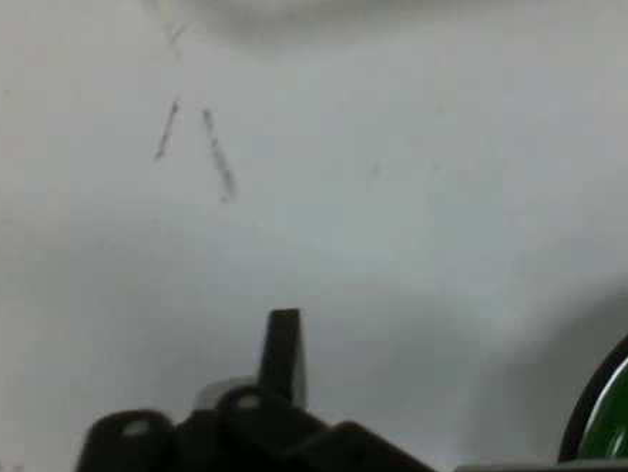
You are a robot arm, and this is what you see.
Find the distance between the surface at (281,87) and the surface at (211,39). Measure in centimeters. It's about 3.7 cm.
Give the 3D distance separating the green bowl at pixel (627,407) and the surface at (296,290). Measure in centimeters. Around 12.0 cm, point to point.
